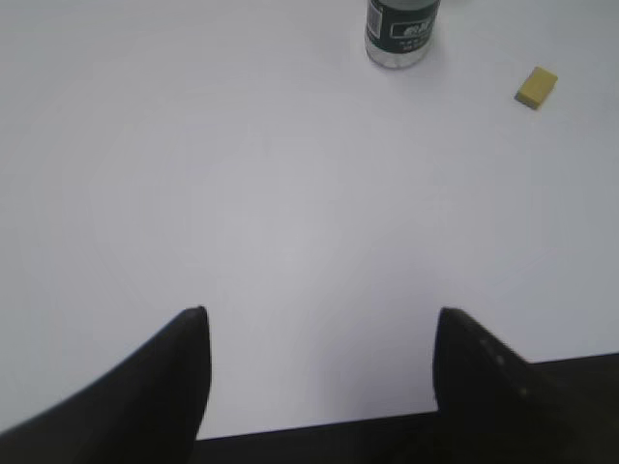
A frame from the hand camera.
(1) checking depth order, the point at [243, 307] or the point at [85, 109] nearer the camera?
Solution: point at [243, 307]
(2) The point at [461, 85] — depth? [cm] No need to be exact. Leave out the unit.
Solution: 43
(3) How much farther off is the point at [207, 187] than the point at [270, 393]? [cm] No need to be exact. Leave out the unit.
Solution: 6
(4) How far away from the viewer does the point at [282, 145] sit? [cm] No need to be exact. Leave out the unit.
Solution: 42
